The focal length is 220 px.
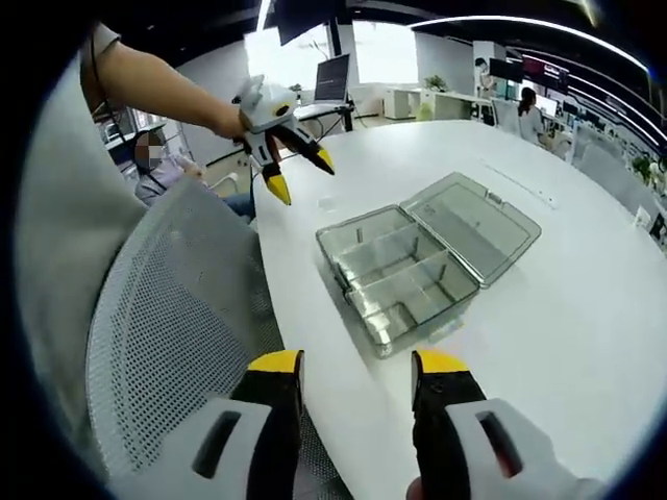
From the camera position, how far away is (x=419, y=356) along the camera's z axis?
97mm

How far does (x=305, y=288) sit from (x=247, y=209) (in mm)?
919

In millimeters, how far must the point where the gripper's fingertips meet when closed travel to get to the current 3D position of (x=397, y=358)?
86

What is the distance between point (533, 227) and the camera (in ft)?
0.648

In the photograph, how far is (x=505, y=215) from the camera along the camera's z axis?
228 mm

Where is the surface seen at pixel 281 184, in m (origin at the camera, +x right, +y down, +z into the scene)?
(-0.100, -0.099, 0.297)

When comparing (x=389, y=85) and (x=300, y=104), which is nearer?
(x=300, y=104)

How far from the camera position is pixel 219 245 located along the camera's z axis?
267mm

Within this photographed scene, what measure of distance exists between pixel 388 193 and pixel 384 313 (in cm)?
25.4

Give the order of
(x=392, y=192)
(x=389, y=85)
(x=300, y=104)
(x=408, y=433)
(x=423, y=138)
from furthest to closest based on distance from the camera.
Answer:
1. (x=389, y=85)
2. (x=300, y=104)
3. (x=423, y=138)
4. (x=392, y=192)
5. (x=408, y=433)

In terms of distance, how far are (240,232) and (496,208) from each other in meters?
0.384

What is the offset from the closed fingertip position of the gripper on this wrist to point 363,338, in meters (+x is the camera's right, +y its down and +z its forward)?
(0.001, 0.031, 0.085)

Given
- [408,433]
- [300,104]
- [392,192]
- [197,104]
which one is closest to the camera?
[408,433]

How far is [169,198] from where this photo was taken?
0.680ft

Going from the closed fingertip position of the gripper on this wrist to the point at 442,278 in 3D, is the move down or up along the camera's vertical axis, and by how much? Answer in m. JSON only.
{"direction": "up", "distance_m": 0.026}

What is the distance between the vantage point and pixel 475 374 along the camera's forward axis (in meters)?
0.164

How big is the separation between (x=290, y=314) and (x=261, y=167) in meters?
0.207

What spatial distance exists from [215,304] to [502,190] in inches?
21.93

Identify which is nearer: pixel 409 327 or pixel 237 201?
pixel 409 327

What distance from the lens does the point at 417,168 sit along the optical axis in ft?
1.585

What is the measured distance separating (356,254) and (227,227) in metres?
0.213

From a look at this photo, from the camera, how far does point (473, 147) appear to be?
600mm

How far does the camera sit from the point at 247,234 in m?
0.346

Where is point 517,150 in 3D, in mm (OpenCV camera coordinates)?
(651, -403, 606)

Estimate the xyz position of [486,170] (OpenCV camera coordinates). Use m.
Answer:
(0.351, -0.216, 0.464)

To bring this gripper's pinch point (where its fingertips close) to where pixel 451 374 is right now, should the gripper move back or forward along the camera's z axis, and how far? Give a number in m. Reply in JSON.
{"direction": "back", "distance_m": 0.051}

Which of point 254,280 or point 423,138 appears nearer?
point 254,280
